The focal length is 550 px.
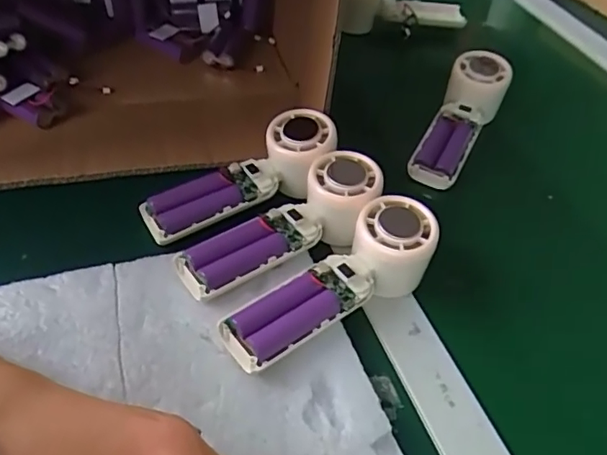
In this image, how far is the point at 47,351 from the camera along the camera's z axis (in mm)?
338

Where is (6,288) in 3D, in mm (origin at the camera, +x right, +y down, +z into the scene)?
(-202, 41, 367)

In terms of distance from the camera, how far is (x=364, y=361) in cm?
36.3

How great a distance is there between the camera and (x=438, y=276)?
543mm

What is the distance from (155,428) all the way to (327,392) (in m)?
0.122

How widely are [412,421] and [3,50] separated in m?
0.477

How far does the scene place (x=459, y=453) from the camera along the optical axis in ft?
1.094

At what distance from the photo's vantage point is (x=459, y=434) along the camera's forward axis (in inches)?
13.45

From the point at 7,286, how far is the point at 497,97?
45.4 centimetres

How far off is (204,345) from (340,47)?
51.3 cm

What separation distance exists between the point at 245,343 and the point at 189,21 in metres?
0.412

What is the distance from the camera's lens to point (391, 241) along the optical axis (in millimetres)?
372

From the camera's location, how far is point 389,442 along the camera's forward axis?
0.325m

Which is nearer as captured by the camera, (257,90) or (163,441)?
(163,441)

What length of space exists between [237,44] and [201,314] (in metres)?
0.371

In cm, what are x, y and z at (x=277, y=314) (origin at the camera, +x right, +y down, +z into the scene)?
(-1.7, 5.6, 35.0)

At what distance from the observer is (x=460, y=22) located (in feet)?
2.269

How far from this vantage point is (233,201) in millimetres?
428

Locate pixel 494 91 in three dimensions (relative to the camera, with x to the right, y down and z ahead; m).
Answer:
(0.184, -0.132, 0.536)

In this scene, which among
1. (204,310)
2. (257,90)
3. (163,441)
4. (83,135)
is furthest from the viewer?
(257,90)

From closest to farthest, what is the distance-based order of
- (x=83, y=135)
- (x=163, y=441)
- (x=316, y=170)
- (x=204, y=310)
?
(x=163, y=441) < (x=204, y=310) < (x=316, y=170) < (x=83, y=135)

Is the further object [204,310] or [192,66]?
[192,66]
